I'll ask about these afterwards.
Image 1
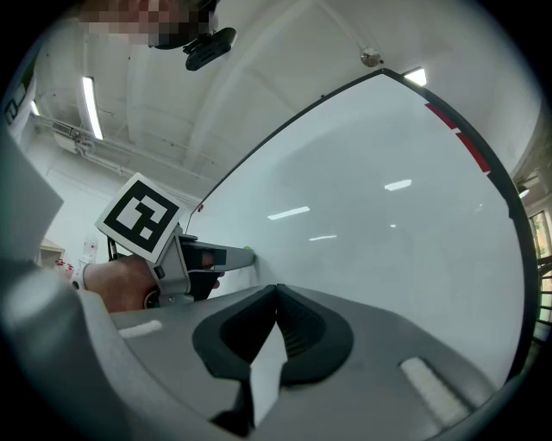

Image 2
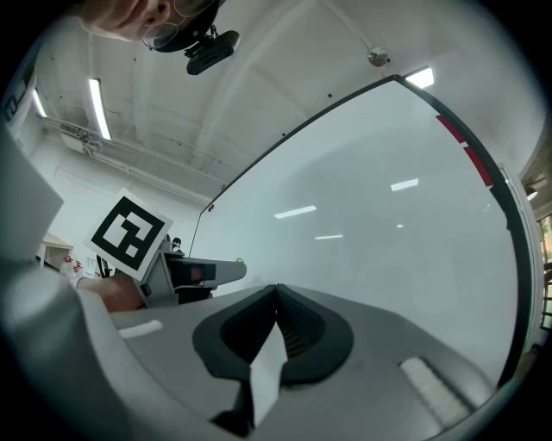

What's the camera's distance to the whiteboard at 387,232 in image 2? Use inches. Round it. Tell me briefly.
It's 4 in away.
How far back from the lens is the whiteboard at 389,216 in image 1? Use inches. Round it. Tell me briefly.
Looks like 4 in.
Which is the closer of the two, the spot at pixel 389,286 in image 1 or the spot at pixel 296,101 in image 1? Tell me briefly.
The spot at pixel 389,286 in image 1, by the look of it.
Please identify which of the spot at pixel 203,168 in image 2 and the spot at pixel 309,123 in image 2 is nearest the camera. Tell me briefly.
The nearer one is the spot at pixel 309,123 in image 2.
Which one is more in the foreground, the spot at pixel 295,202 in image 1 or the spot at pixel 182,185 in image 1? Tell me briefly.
The spot at pixel 295,202 in image 1.
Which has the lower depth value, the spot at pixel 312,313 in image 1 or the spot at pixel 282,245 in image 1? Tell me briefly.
The spot at pixel 312,313 in image 1, it seems.
